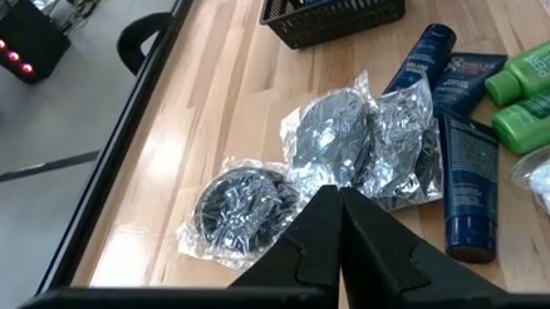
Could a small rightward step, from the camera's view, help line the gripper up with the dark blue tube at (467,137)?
yes

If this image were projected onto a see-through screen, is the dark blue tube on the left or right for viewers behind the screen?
left

